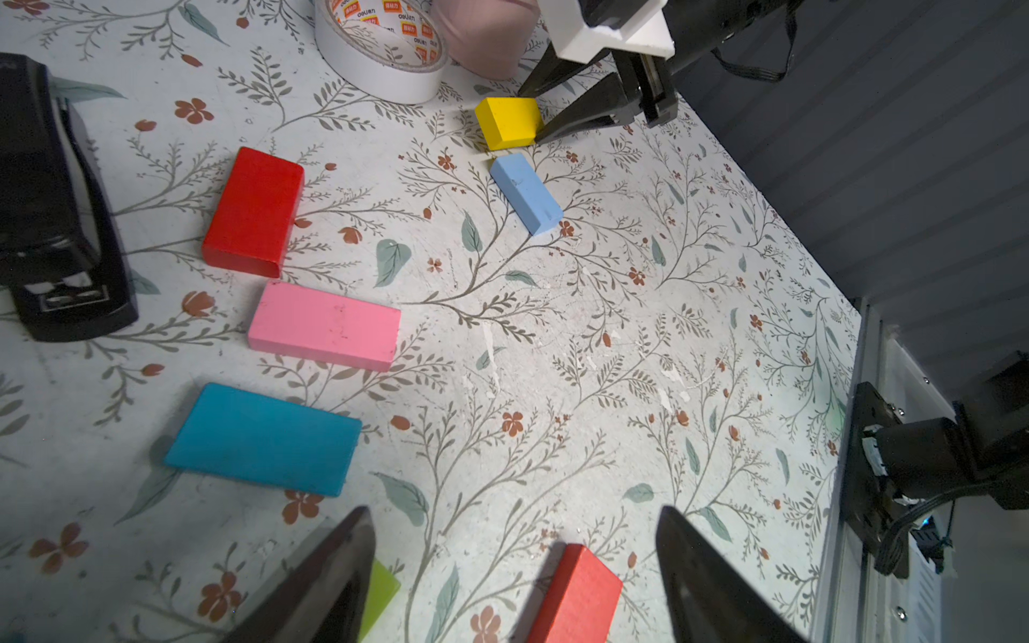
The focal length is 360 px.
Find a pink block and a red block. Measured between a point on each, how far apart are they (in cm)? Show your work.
Pink block: at (308, 324), depth ≈ 16.5 cm
Red block: at (252, 226), depth ≈ 17.0 cm
Difference across the image ≈ 5.3 cm
Depth difference = 17.0 - 16.5 = 0.5 cm
Straight-line distance = √(difference across the image² + depth difference²) = √(5.3² + 0.5²) = 5.3 cm
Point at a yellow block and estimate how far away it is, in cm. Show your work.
Position in the image: (509, 117)
Opposite edges: (506, 97), (513, 146)
Size in pixels = √((513 - 506)² + (146 - 97)²) = 49 px
True size ≈ 3.5 cm
Depth = focal length × true size / size in pixels = 360 × 3.5 / 49 = 25.7 cm
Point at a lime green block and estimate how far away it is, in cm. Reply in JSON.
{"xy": [383, 585], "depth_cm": 13.8}
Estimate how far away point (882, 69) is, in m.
0.457
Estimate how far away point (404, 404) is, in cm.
18.4
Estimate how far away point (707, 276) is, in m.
0.373
